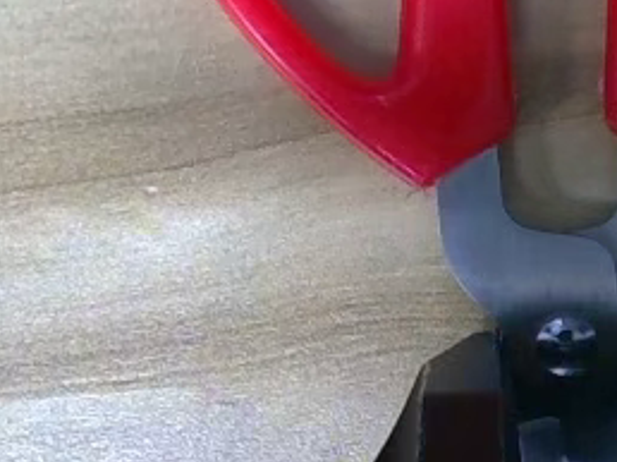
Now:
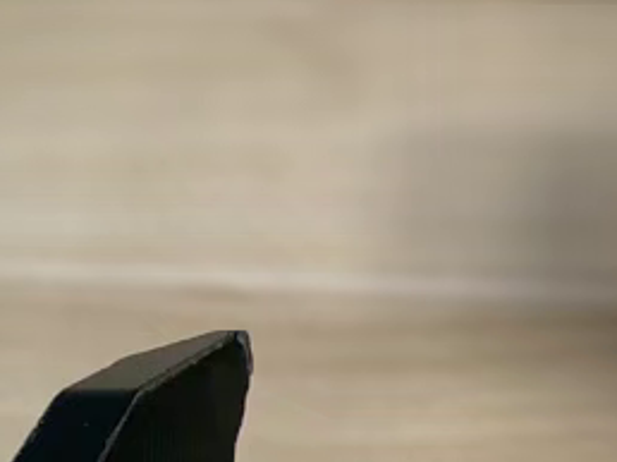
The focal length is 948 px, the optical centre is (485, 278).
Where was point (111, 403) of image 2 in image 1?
on the gripper
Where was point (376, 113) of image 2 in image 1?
out of view
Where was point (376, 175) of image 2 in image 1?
out of view
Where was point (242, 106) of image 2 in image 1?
out of view
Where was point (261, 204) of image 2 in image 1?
out of view
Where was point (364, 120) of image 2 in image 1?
out of view
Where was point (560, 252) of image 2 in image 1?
out of view
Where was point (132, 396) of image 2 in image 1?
on the gripper
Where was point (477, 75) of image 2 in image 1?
out of view
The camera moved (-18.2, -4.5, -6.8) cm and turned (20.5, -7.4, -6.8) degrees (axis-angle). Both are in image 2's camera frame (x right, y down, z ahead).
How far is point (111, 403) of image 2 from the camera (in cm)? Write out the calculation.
In image 1: it moves with the camera, so can't triangulate
Depth by eye: about 7.4 cm
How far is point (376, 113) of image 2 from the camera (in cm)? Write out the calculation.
In image 1: out of view, so can't triangulate
Depth by eye: about 21.2 cm
